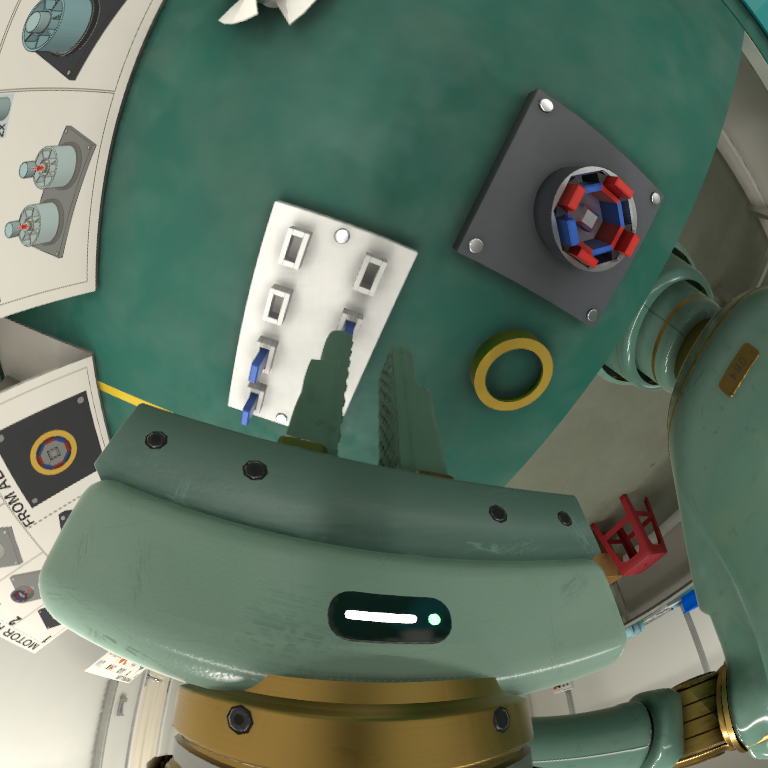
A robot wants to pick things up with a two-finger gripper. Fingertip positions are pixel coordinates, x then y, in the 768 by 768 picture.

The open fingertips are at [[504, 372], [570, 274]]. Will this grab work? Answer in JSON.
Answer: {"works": false, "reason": "blocked"}

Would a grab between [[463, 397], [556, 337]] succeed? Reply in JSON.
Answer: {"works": true}

